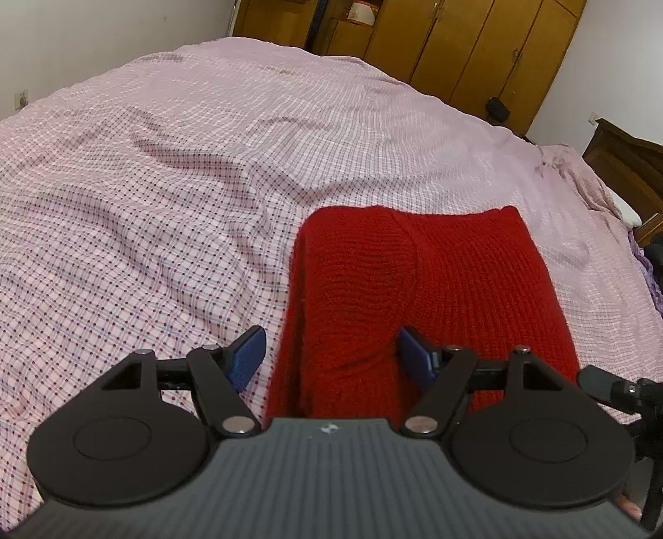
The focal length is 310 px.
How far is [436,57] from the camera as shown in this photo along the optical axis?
2036 millimetres

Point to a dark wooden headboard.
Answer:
(626, 166)

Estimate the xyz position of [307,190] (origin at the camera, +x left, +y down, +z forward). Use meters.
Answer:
(0.023, -0.071, 0.291)

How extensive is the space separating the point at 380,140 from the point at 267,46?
903 mm

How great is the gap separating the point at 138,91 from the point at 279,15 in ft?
9.189

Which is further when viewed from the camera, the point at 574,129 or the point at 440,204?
the point at 574,129

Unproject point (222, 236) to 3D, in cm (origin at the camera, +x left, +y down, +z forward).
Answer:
(8.5, -2.2, 23.0)

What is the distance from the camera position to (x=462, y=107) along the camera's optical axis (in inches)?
90.28

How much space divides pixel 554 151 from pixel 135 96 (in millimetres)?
1716

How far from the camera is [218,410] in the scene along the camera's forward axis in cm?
6.5

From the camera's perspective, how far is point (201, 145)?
27.4 centimetres

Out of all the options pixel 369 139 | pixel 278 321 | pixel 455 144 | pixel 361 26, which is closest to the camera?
pixel 278 321

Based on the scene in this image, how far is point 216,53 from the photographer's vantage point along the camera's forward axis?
2.234 feet

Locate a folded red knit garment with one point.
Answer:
[419,282]

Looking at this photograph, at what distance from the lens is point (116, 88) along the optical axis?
37.0 centimetres

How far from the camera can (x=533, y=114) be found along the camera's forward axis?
2201 mm

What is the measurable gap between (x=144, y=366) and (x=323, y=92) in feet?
2.176

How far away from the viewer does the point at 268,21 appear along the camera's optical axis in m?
2.303

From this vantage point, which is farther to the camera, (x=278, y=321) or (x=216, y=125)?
(x=216, y=125)

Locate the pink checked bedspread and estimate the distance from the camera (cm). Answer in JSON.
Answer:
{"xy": [166, 174], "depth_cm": 24.7}
